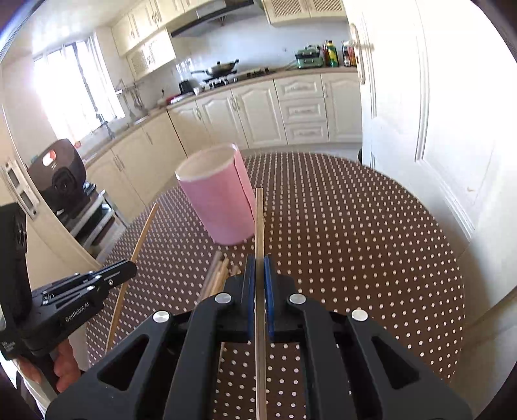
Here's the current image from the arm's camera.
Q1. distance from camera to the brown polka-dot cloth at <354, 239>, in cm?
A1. 22.2

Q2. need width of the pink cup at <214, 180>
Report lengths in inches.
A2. 2.9

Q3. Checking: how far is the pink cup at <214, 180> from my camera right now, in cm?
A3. 20.1

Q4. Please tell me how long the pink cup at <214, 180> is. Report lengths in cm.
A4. 13.2

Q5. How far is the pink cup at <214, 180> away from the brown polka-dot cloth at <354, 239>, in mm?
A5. 177

